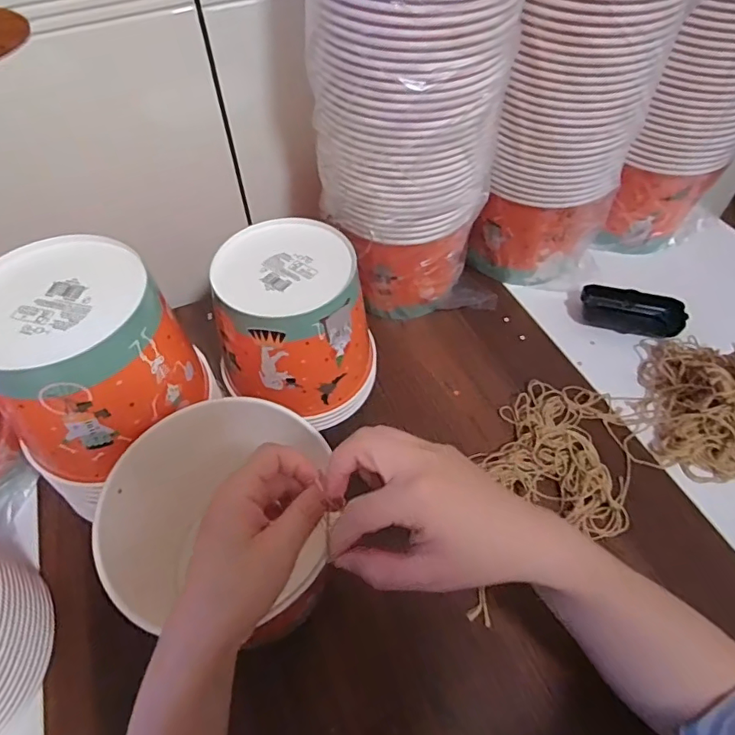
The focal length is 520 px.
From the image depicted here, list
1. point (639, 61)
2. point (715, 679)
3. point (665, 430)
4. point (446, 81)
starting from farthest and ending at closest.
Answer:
point (665, 430) → point (639, 61) → point (446, 81) → point (715, 679)

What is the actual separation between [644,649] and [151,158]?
636 mm

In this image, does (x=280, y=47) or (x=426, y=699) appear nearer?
(x=426, y=699)

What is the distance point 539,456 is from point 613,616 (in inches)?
8.19

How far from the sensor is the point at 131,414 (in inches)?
15.03

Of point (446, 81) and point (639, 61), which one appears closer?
point (446, 81)

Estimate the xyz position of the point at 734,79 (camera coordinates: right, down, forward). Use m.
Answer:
(0.354, -0.279, 0.497)

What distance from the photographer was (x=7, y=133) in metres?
0.50

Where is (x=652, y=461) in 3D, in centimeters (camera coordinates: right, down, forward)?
(27.9, 9.0, 52.6)

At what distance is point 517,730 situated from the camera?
15.92 inches

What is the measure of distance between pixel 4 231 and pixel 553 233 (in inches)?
22.78

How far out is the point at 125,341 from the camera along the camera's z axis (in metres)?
0.35

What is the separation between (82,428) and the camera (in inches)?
14.54

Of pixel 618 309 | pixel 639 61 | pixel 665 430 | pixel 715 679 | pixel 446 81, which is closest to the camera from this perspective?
pixel 715 679

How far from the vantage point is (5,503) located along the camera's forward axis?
1.584ft

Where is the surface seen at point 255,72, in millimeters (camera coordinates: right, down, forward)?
(-109, -291, 493)

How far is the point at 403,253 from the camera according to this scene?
53.1 cm

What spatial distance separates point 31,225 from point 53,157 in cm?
7.5

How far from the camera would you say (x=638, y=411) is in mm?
561

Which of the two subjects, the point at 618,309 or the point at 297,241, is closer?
the point at 297,241

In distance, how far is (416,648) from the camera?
432mm

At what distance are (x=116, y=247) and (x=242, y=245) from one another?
0.12 metres

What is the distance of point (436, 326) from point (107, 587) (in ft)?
1.40
